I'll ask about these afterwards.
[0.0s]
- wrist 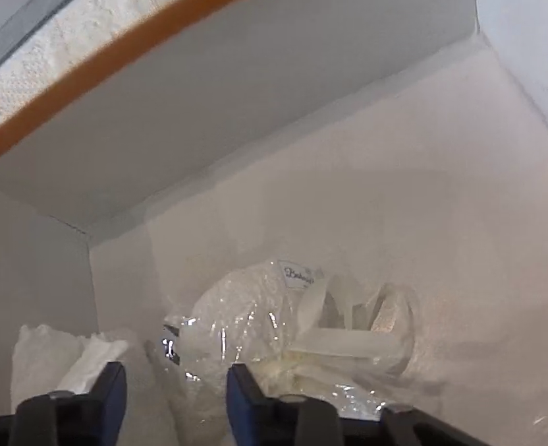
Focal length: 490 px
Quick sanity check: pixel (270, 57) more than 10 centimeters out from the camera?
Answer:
Yes
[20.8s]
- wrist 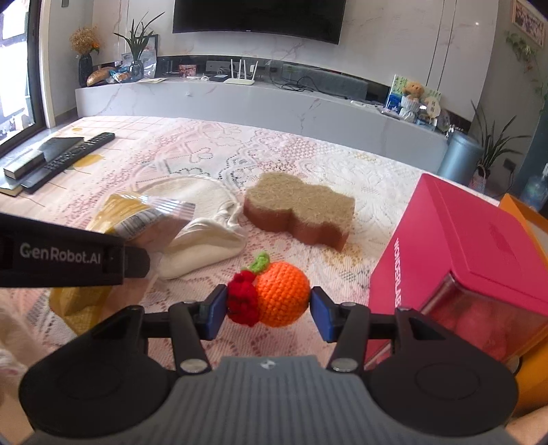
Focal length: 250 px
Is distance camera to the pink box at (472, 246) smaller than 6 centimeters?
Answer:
No
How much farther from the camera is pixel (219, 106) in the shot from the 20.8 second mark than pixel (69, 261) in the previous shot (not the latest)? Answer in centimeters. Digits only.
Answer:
127.8
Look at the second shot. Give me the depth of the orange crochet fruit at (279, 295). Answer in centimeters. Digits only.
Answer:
11.9
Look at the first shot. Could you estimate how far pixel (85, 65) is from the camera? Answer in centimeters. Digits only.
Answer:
20.4
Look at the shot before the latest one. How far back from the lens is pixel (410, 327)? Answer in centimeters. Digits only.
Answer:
21.5
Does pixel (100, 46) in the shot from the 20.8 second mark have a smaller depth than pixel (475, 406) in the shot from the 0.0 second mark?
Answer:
No
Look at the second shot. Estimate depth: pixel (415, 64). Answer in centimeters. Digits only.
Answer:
127.6
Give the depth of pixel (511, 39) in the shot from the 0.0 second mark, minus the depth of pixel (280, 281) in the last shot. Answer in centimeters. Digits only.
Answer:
9.3
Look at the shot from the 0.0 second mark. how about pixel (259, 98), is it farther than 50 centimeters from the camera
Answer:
No
